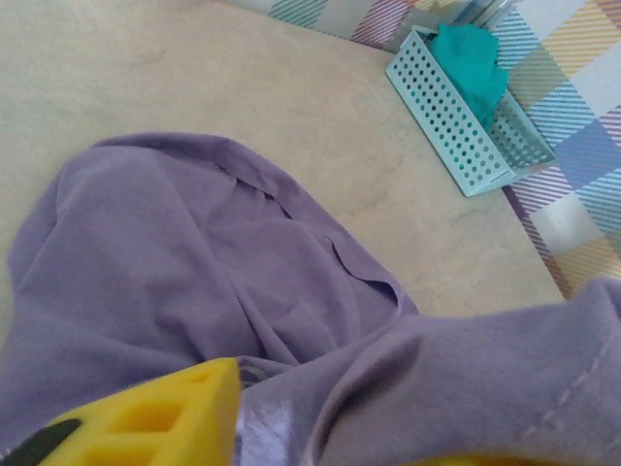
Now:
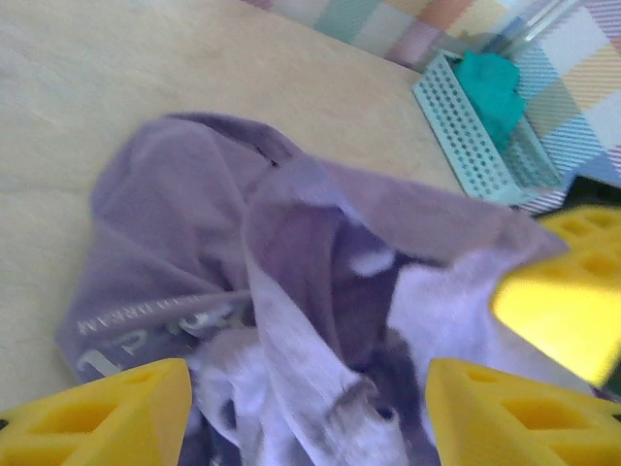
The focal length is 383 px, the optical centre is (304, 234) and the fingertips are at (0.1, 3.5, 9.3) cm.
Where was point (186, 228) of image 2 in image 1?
[134, 287]
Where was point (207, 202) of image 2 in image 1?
[158, 248]
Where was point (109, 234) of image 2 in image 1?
[31, 315]
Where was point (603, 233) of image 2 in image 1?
out of view
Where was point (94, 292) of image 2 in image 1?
[13, 406]
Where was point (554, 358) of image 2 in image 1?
out of view
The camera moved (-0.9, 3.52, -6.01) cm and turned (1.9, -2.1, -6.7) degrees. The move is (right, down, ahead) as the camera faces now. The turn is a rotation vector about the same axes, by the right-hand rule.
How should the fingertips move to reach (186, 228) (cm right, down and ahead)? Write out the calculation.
Same point in image 1: (134, 287)
Lens distortion: small
With the camera's turn undone = (134, 287) rotated by (-1.9, 2.1, 6.7) degrees = (144, 280)
Parallax in y = 280 − 228 = 52 px
Pixels from centre = 280 − 234 = 46 px
Depth = (focal length × move down − pixels from centre × move ahead) ÷ parallax = (383 × 3.52 − 46 × (-6.01)) ÷ 52 = (1348.16 − (-276.46)) ÷ 52 = 1624.62 ÷ 52 = 31.2 cm
Right of the camera = (x − centre x) × depth ÷ focal length = (186 − 304) × 31.2 ÷ 383 = -9.6 cm
Down from the camera = (y − centre y) × depth ÷ focal length = (228 − 234) × 31.2 ÷ 383 = -0.5 cm
Offset = (right, down, depth) − fingertips = (-9.6, -0.5, 31.2) − (0.1, 3.5, 9.3) = (-9.7, -4.0, 21.9) cm
Between the fingers? no
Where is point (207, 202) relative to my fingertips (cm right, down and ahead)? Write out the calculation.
Same point in image 1: (158, 248)
Lens distortion: small
With the camera's turn undone = (158, 248) rotated by (-1.9, 2.1, 6.7) degrees = (172, 244)
Parallax in y = 244 − 202 = 42 px
Pixels from centre = 244 − 234 = 10 px
Depth = (focal length × move down − pixels from centre × move ahead) ÷ parallax = (383 × 3.52 − 10 × (-6.01)) ÷ 42 = (1348.16 − (-60.1)) ÷ 42 = 1408.26 ÷ 42 = 33.5 cm
Right of the camera = (x − centre x) × depth ÷ focal length = (207 − 304) × 33.5 ÷ 383 = -8.5 cm
Down from the camera = (y − centre y) × depth ÷ focal length = (202 − 234) × 33.5 ÷ 383 = -2.8 cm
Offset = (right, down, depth) − fingertips = (-8.5, -2.8, 33.5) − (0.1, 3.5, 9.3) = (-8.6, -6.3, 24.2) cm
Between the fingers? no
